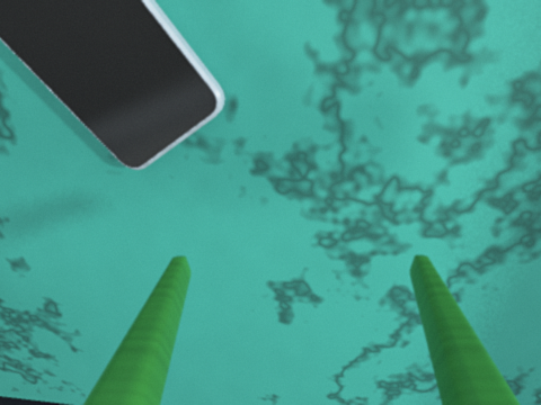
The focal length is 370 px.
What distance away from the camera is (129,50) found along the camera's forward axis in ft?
0.575

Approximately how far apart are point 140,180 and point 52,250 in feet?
0.321

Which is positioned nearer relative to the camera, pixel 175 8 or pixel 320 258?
pixel 175 8

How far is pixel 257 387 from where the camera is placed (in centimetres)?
31.5

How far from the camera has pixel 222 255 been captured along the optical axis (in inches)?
9.57

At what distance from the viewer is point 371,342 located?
26.3 cm

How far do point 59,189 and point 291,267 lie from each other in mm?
152

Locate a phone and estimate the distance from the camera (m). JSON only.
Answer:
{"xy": [112, 69], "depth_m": 0.182}

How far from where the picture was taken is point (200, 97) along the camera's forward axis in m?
0.181

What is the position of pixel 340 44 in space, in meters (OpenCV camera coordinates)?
(0.032, -0.071, 0.164)

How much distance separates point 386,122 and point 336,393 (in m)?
0.233

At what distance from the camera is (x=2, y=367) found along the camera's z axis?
36.3 centimetres

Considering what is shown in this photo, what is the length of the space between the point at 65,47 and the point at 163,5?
0.169 feet

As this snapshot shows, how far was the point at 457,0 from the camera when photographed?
0.147 m

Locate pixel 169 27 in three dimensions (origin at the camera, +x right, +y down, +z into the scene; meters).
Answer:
(-0.044, -0.078, 0.168)

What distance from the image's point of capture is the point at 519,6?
14.3cm

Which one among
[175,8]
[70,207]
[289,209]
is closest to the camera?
[175,8]
